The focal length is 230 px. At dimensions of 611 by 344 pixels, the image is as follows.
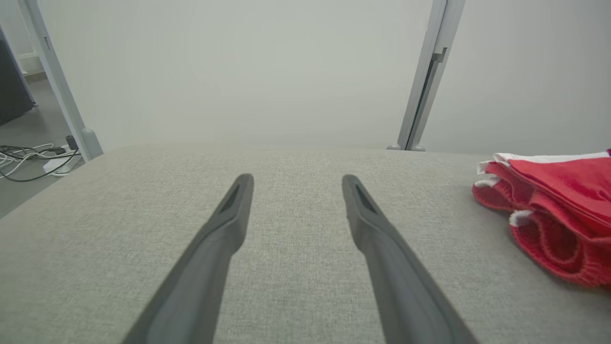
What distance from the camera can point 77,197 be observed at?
26.8cm

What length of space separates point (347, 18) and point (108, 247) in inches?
23.50

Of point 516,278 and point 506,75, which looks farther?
point 506,75

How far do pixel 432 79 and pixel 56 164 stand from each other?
59.54 inches

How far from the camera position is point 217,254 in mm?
66

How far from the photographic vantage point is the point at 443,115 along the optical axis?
0.638 metres

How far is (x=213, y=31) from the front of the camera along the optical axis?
57.3 cm

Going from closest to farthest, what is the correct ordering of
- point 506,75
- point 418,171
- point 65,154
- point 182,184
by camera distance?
point 182,184, point 418,171, point 506,75, point 65,154

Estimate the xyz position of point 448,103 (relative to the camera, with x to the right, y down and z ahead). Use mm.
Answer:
(389, -162, 619)

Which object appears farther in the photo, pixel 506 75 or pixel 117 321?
pixel 506 75

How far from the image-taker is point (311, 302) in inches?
6.47

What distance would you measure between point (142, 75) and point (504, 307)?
845 mm

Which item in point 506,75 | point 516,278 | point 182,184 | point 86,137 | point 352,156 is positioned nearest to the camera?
point 516,278

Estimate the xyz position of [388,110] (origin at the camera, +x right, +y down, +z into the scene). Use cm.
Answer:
(23.2, -14.7, 63.8)

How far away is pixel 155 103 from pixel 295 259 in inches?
27.61

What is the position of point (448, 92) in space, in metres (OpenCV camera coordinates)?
(0.379, -0.186, 0.605)

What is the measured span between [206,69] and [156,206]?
0.487 meters

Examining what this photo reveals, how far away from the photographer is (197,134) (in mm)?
726

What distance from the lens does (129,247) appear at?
0.662 feet

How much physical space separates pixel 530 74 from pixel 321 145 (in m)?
0.561

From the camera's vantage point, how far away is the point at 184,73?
24.87 inches

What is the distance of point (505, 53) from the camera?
0.545 metres

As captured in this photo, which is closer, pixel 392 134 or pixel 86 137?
pixel 392 134
